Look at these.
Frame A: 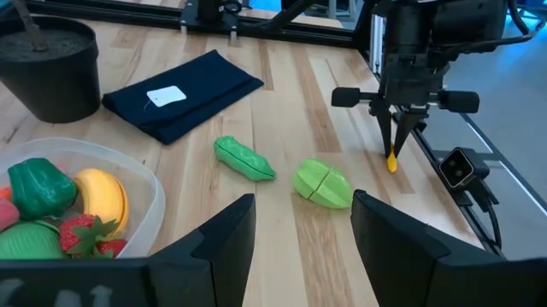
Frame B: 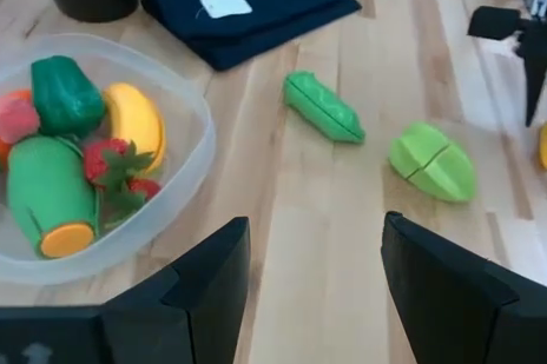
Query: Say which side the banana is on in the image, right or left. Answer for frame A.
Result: left
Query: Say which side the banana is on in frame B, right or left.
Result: left
